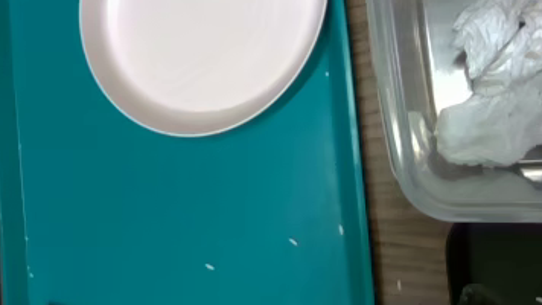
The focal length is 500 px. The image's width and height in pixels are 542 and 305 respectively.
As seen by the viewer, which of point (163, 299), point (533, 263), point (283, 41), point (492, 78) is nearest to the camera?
point (492, 78)

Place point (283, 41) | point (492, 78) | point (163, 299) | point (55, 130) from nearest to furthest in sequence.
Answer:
point (492, 78) → point (283, 41) → point (163, 299) → point (55, 130)

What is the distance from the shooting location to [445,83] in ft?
0.935

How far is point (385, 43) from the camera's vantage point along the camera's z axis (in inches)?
11.45

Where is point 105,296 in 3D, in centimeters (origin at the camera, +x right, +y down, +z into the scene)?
(-12.8, 11.2, 37.6)

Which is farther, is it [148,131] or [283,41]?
[148,131]

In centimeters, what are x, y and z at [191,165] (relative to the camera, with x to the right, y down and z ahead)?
(-5.7, 0.9, 34.7)

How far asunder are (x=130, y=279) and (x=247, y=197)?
0.383ft

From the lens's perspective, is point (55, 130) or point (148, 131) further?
point (55, 130)

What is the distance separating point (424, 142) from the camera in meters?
0.289

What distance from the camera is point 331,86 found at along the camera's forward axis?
0.309m

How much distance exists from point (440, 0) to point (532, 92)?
0.080 metres

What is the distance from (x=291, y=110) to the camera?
320 millimetres

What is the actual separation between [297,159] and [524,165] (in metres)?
0.124

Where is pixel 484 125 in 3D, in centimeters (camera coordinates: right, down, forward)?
(10.7, -1.4, 26.2)

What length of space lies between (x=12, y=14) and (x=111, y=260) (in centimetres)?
23.0

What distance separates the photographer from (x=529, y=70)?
23.0cm

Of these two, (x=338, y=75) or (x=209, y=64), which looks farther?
(x=209, y=64)

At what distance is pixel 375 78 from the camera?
0.306m

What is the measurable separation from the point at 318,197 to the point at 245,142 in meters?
0.060

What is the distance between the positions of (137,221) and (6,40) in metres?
0.203

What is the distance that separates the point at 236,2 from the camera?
1.076 feet

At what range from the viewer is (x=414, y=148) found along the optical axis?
0.293 meters
